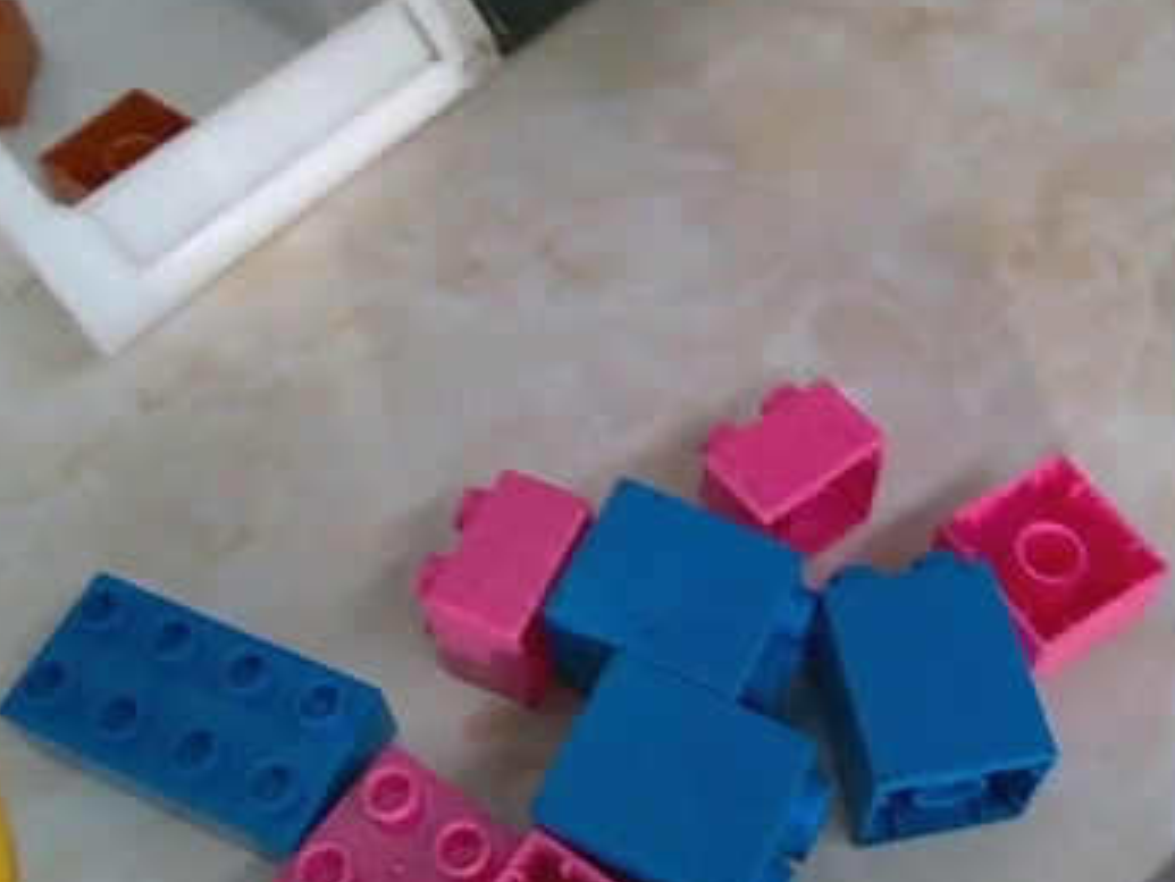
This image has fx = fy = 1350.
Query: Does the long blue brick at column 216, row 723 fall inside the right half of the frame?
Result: No.
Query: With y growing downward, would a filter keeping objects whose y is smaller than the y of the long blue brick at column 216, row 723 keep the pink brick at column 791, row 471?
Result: Yes.
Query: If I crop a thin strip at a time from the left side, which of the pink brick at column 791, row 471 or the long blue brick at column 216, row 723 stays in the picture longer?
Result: The pink brick.
